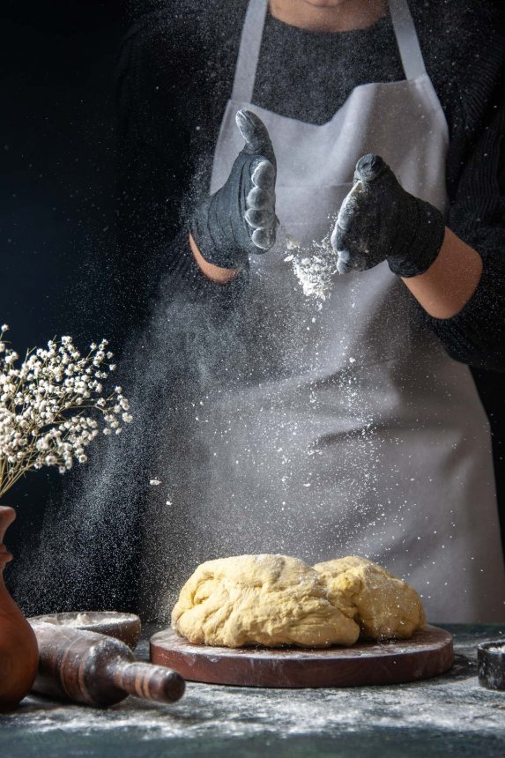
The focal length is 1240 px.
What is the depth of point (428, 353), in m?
1.778
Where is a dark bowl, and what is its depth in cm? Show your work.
Pixel: (99, 623)
Edge pixels: (28, 619), (141, 629)
Span in pixels = √((141 - 28)² + (629 - 619)²) = 113 px
Real span ≈ 11.7 cm
Distance from the camera = focal length × real span / span in pixels = 1240 × 11.7 / 113 = 128.4 cm
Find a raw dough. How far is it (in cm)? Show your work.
Pixel: (260, 605)
Edge pixels: (179, 598), (357, 624)
Span in pixels = √((357 - 179)² + (624 - 598)²) = 180 px
Real span ≈ 17.7 cm
Distance from the camera = focal length × real span / span in pixels = 1240 × 17.7 / 180 = 121.9 cm
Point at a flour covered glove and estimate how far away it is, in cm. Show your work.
Pixel: (241, 202)
Edge pixels: (223, 267), (262, 122)
Span in pixels = √((262 - 223)² + (267 - 122)²) = 150 px
Real span ≈ 18.4 cm
Distance from the camera = focal length × real span / span in pixels = 1240 × 18.4 / 150 = 152.1 cm
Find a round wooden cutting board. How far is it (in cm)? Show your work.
Pixel: (307, 663)
Edge pixels: (153, 660), (452, 657)
Span in pixels = √((452 - 153)² + (660 - 657)²) = 299 px
Real span ≈ 28.4 cm
Distance from the camera = focal length × real span / span in pixels = 1240 × 28.4 / 299 = 117.8 cm
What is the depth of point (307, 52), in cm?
181.0
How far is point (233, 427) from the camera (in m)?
1.777
